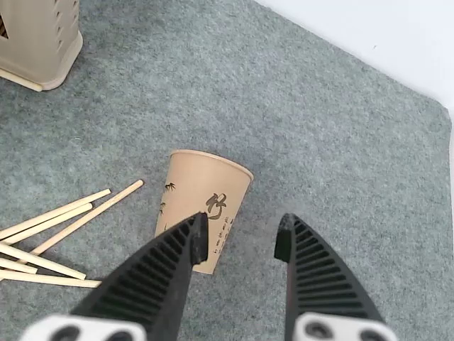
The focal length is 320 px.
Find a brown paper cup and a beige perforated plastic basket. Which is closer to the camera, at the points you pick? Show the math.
Brown paper cup: at (207, 182), depth ≈ 24.6 cm
Beige perforated plastic basket: at (40, 35), depth ≈ 21.2 cm
Compare the depths: 21.2 < 24.6
Closer to the camera: beige perforated plastic basket
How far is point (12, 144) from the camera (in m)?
0.255
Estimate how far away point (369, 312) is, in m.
0.079
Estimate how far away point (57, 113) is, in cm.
27.5
